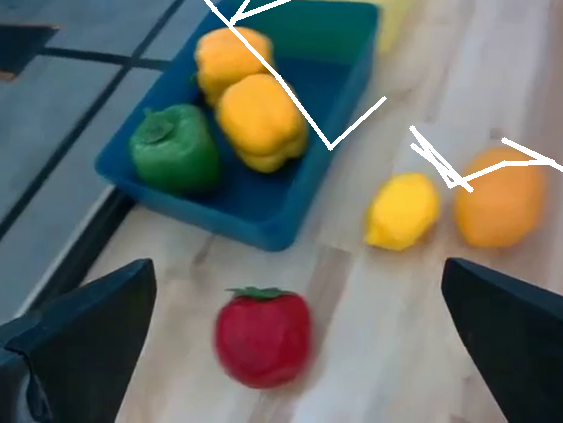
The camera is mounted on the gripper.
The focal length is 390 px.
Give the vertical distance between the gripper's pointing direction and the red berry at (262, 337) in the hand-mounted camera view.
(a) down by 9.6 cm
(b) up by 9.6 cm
a
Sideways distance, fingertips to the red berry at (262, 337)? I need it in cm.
Left by 1.1 cm
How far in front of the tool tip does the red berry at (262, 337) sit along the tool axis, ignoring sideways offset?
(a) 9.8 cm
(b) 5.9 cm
a
